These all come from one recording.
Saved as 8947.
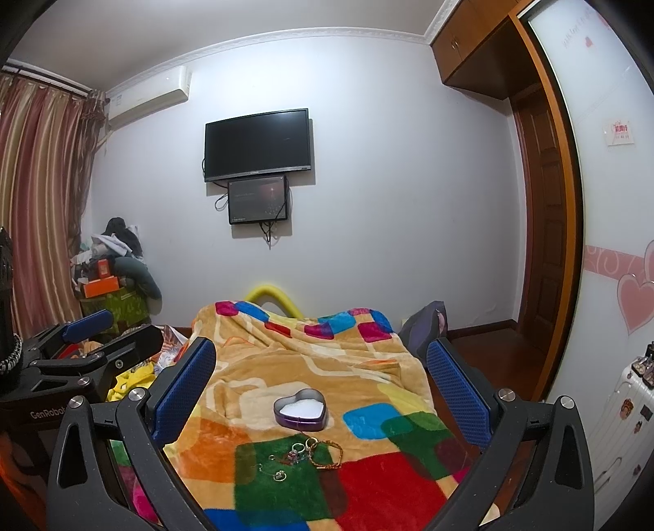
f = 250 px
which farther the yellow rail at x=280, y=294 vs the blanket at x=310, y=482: the yellow rail
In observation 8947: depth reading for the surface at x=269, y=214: 1.55m
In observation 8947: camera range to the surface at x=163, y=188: 1.59m
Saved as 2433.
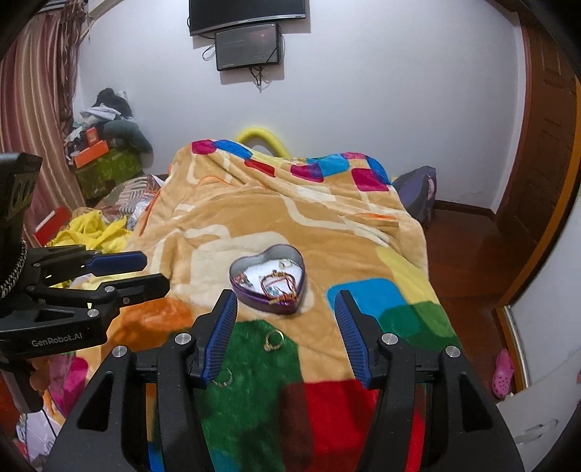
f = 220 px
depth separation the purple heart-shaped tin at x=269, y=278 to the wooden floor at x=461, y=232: 0.97m
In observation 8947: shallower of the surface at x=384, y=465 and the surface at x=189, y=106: the surface at x=384, y=465
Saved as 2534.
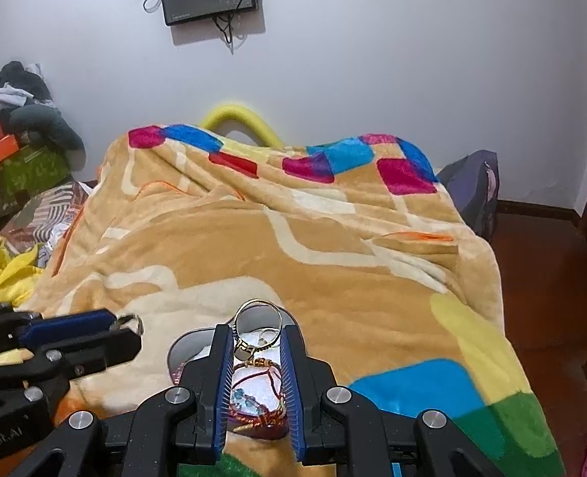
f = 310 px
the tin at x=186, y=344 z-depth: 0.22m
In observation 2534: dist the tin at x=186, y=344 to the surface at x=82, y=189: 0.95m
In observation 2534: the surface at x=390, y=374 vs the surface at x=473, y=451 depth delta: 0.16m
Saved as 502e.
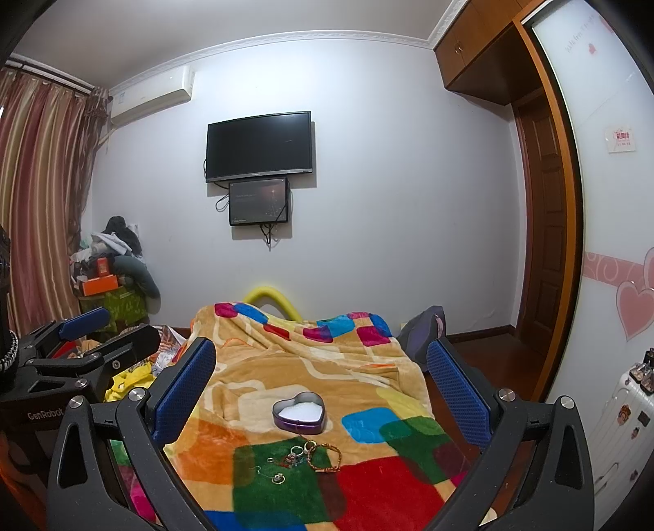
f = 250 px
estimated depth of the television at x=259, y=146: 1.47m
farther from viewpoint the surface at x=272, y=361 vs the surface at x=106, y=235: the surface at x=106, y=235
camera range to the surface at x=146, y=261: 1.69m
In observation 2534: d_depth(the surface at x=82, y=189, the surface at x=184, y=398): 0.82m
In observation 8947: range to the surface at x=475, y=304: 1.74m
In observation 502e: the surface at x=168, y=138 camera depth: 1.52m
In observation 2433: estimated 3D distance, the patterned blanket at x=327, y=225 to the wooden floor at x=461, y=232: 1.51m
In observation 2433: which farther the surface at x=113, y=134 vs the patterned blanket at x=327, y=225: the surface at x=113, y=134
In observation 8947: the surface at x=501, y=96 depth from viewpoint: 1.33m
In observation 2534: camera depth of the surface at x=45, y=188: 1.30m
